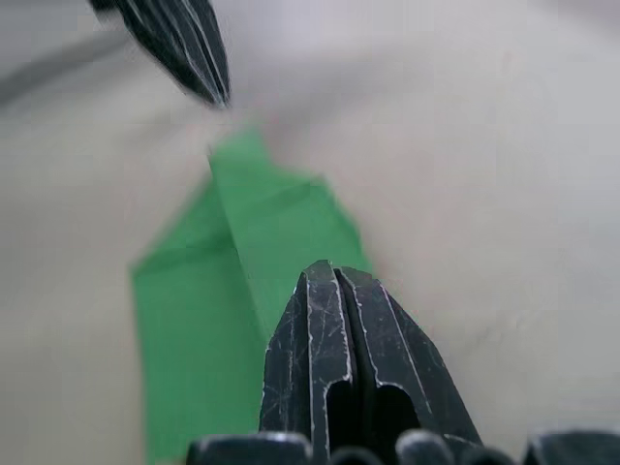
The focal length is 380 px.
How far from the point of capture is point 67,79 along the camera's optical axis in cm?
24.3

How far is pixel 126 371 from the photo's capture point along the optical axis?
13.5 cm

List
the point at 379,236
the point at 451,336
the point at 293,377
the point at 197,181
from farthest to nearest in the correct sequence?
the point at 197,181 → the point at 379,236 → the point at 451,336 → the point at 293,377

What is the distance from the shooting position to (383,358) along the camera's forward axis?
6.2 centimetres

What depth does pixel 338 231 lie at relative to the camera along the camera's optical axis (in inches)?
5.68

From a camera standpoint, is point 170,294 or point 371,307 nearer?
point 371,307

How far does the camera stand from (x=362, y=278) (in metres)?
0.081

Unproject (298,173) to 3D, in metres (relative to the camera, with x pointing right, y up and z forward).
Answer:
(-0.006, 0.025, 0.175)

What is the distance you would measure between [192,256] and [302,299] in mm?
92

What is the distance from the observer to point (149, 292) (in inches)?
5.98

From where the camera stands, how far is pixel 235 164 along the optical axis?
0.574 feet

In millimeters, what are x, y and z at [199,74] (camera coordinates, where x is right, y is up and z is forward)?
(-44, 60, 147)

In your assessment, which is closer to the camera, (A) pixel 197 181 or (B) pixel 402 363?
(B) pixel 402 363

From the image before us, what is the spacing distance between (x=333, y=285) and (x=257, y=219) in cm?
7.9

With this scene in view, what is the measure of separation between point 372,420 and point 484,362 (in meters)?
0.076

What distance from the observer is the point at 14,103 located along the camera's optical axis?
23.4 cm

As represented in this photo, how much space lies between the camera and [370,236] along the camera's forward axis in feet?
0.496

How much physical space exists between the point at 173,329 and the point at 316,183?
81 millimetres

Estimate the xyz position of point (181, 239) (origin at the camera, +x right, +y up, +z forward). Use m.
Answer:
(-0.056, -0.005, 0.164)

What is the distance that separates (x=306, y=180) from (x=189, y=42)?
0.238 ft

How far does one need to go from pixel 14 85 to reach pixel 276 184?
0.695 feet

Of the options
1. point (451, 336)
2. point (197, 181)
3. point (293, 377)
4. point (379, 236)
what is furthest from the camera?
point (197, 181)

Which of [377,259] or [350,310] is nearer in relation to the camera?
[350,310]
